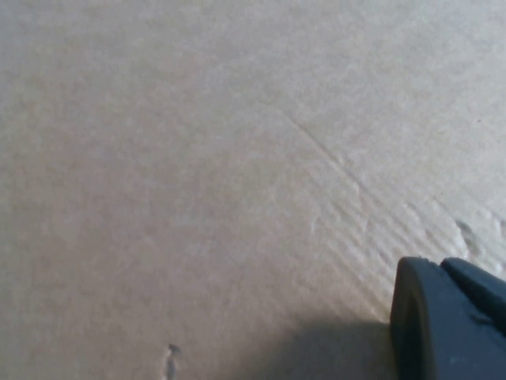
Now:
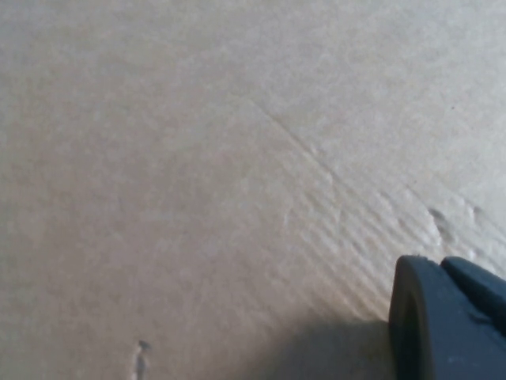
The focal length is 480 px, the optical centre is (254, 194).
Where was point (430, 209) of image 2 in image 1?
[457, 221]
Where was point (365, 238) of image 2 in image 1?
[392, 249]
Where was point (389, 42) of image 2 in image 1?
[415, 54]
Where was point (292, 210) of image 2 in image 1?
[320, 218]
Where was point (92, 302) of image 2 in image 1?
[124, 303]
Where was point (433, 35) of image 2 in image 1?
[459, 48]
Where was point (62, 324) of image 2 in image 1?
[95, 325]
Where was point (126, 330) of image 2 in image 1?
[156, 333]
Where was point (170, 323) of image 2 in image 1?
[199, 327]
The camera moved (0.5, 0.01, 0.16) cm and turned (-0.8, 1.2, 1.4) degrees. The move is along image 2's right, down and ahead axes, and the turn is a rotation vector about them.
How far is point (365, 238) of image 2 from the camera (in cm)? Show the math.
In image 1: (392, 249)
Lens distortion: small
Without the rotation = (392, 249) rotated by (0.8, -1.2, -1.4) degrees = (382, 239)
Shift in x = 382 - 365 = 17 px
Pixels from centre = 382 - 254 = 128 px
Depth = (focal length * move right - pixels from centre * move ahead) / shift = (480 * 0.5 - 128 * 0.16) / 17 = (240 - 20.48) / 17 = 219.52 / 17 = 12.9 cm
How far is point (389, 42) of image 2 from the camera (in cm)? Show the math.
In image 1: (415, 54)
Lens distortion: small
Without the rotation = (415, 54) rotated by (0.8, -1.2, -1.4) degrees = (401, 44)
Shift in x = 401 - 389 = 12 px
Pixels from centre = 401 - 254 = 147 px
Depth = (focal length * move right - pixels from centre * move ahead) / shift = (480 * 0.5 - 147 * 0.16) / 12 = (240 - 23.52) / 12 = 216.48 / 12 = 18.0 cm
